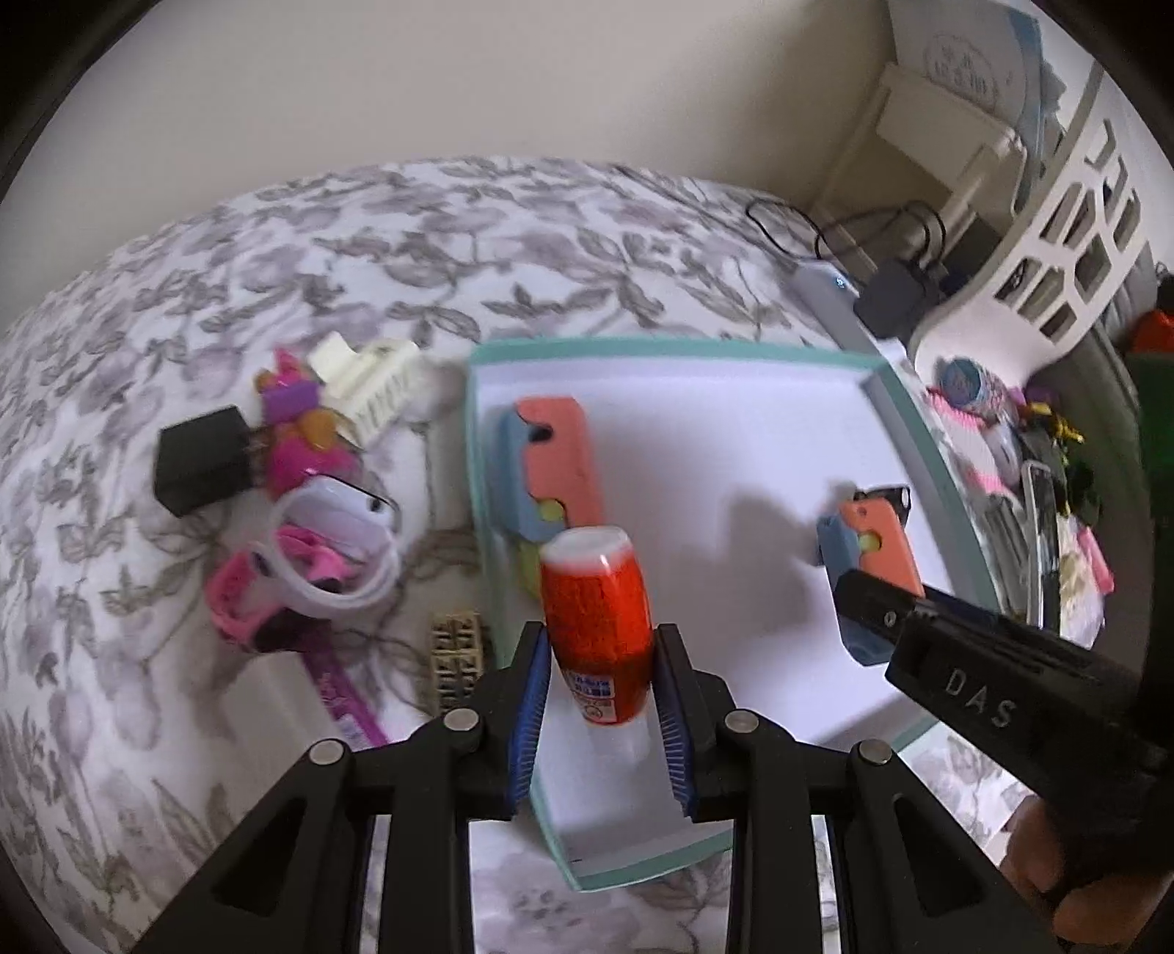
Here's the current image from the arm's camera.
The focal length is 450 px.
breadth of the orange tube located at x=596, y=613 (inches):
1
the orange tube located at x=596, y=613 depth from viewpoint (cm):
11
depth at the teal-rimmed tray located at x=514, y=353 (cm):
20
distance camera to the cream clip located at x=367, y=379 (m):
0.18
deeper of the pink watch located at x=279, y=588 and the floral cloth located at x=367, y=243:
floral cloth
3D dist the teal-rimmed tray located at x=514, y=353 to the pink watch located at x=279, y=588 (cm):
15
